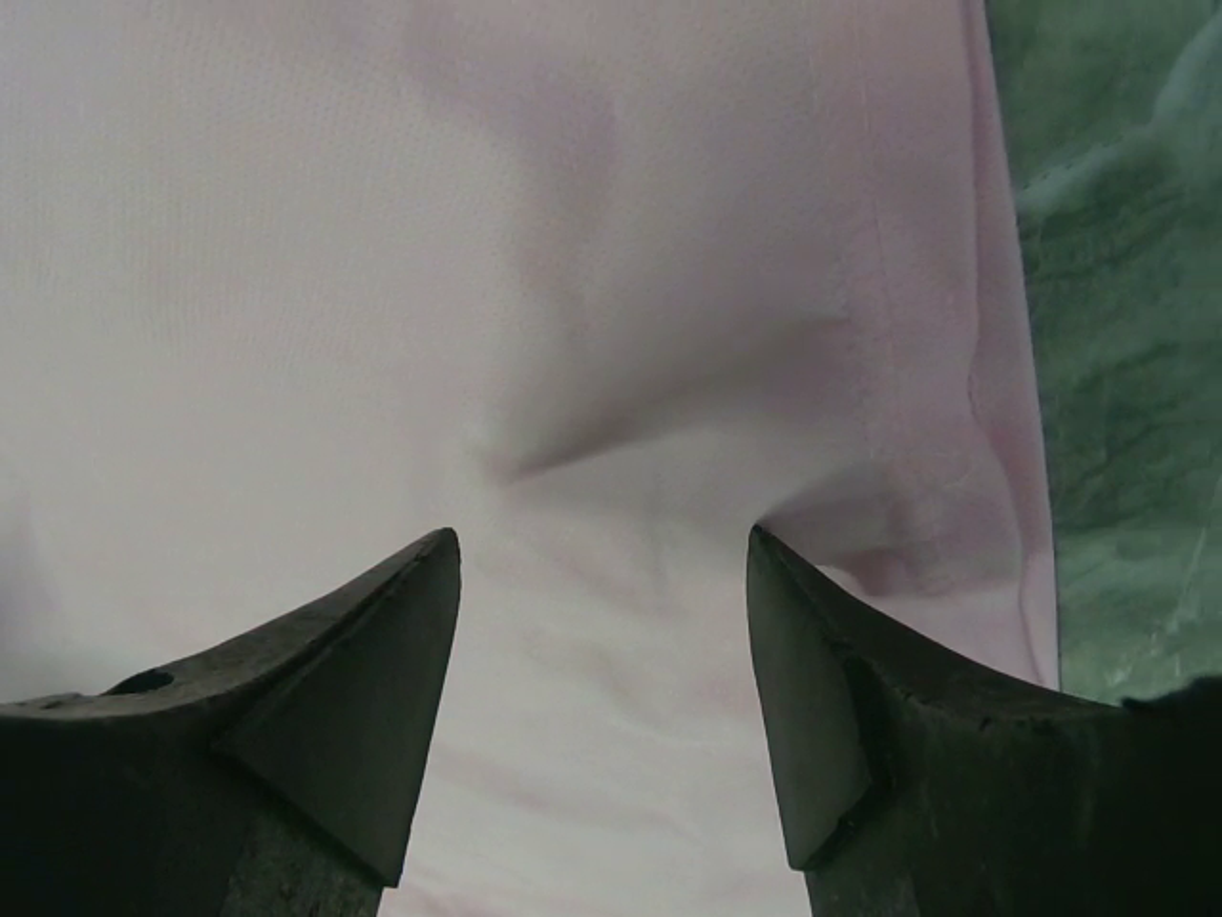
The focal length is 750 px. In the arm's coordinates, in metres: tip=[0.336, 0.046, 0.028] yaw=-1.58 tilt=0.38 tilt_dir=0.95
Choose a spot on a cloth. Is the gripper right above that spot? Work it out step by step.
Cloth: at (592, 285)
Spot straight below the gripper: (626, 496)
Gap right in the image ≈ -0.005 m
Gap up in the image ≈ 0.048 m
Image right, in the arm's axes = (cos(yaw), sin(yaw)) = (cos(-1.58), sin(-1.58)) = (-0.009, -1.000)
Image up, in the arm's axes = (-sin(yaw), cos(yaw)) = (1.000, -0.009)
Move = gap right × image right + gap up × image up = -0.005 × (-0.009, -1.000) + 0.048 × (1.000, -0.009) = (0.048, 0.005) m
Goal = tip + move = (0.336, 0.046) + (0.048, 0.005) = (0.384, 0.051) m
Length of the move = √(0.048² + 0.005²) = 0.048 m
Lined up (within 0.02 m)? 0.048 ≥ 0.02, so no
